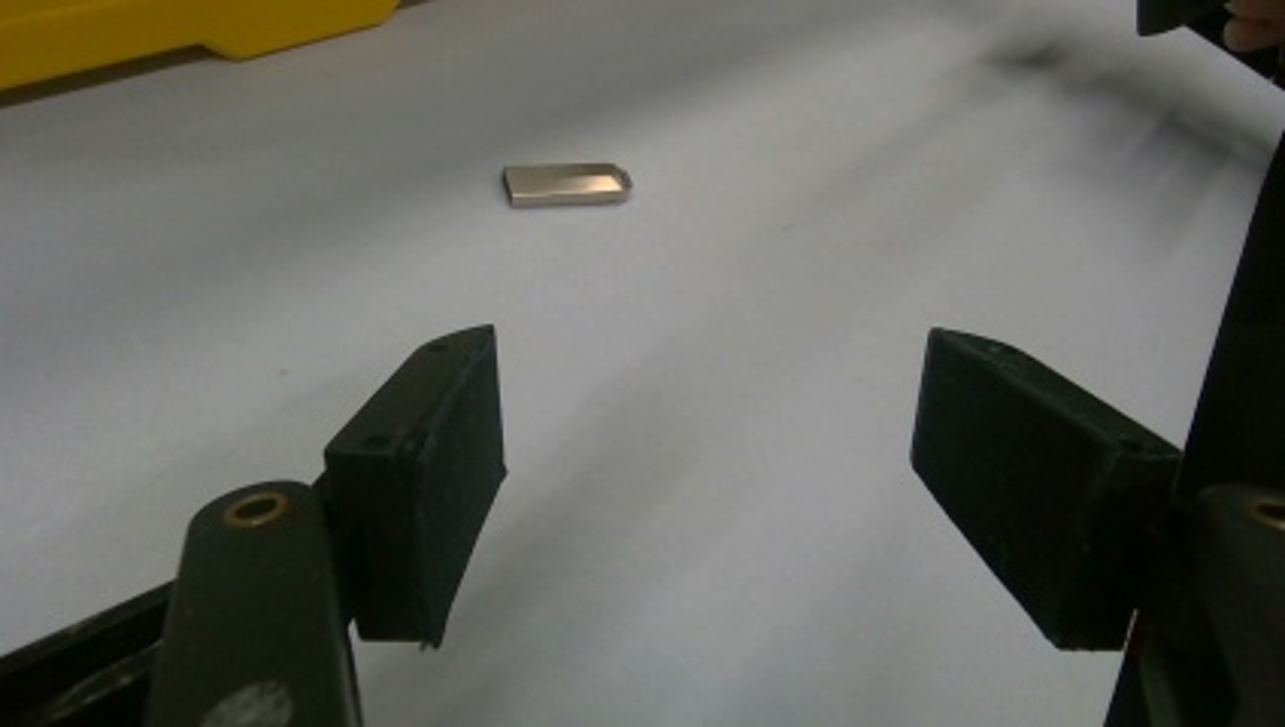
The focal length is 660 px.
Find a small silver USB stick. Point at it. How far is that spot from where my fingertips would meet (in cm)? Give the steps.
Where the fingertips would meet: at (702, 401), depth ~ 11.2 cm
Small silver USB stick: at (568, 183), depth ~ 19.1 cm
Ahead = object depth - fingertip depth = 19.1 - 11.2 = 7.9 cm
Right of the fingertips ~ -3.1 cm
Down from the fingertips ~ -5.9 cm
Straight-line distance = sqrt(ahead**2 + right**2 + down**2) = sqrt(7.9**2 + (-3.1)**2 + (-5.9)**2) = 10.3 cm
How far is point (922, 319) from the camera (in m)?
0.209
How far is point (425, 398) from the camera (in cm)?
7.8
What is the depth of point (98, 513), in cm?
11.7
